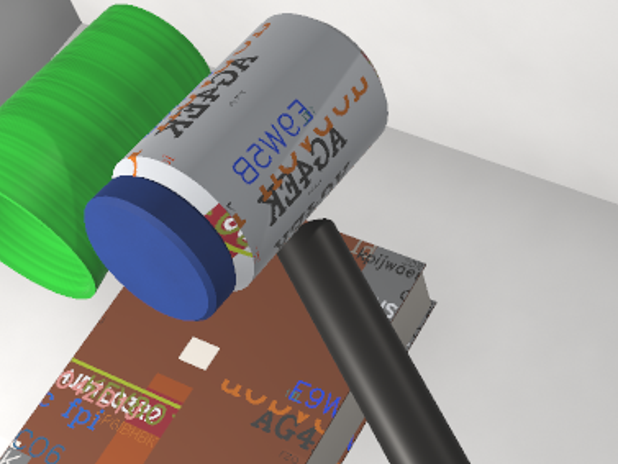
camera range to the cup near <66, 146> (centimeters):
58.1
depth order the jar near <238, 166> vs the book near <192, 446> - farther:
book
the cup near <66, 146> to the book near <192, 446> dist (centimeters):
14.0
depth of the spot at <166, 94> (centimeters):
61.2
farther from camera (the spot at <595, 99> vs the spot at <205, 123>):
spot at <595, 99>
distance the jar near <238, 166> to the spot at <595, 99> (centimeters):
16.7
